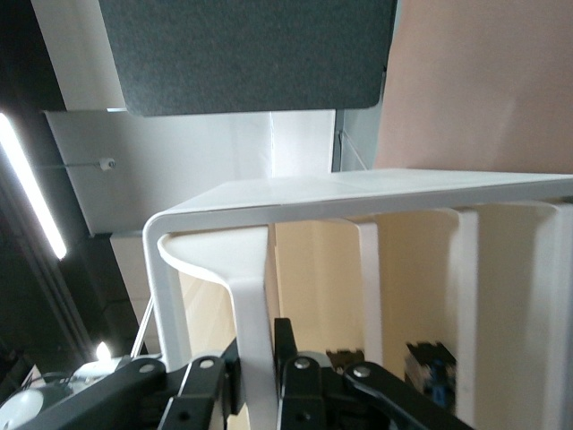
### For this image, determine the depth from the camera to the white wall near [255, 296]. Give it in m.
0.131 m.

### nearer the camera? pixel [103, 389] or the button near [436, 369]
Pixel [103, 389].

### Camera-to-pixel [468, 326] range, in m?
0.241 m.

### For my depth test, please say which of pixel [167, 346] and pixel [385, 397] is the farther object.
Pixel [167, 346].

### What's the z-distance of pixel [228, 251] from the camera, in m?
0.171 m.

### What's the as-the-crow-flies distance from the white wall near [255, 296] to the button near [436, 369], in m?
0.196 m.

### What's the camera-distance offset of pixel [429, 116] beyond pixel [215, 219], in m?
0.260 m.

